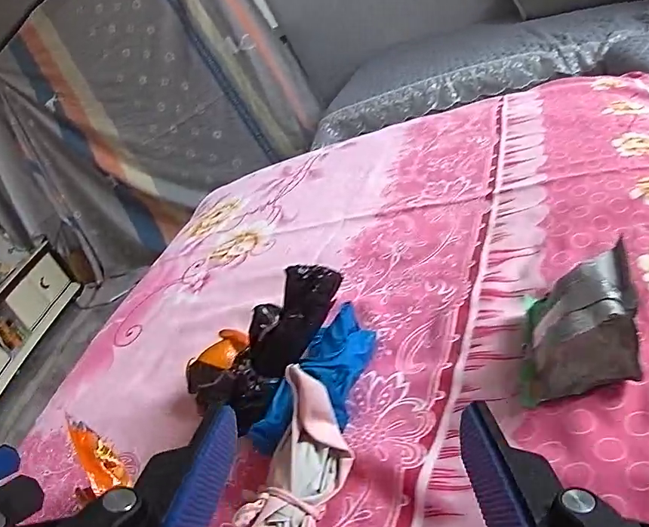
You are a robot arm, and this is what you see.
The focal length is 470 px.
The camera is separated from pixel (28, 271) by 2.6 meters.
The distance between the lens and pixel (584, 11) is 1.5 meters.
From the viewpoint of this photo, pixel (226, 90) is 1.9 meters away.
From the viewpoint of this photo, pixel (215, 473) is 0.1 meters away.
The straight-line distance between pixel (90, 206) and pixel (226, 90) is 1.2 meters.
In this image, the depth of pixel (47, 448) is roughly 0.4 meters.
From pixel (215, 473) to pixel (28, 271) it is 3.2 meters.
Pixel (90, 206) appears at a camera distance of 2.5 meters.
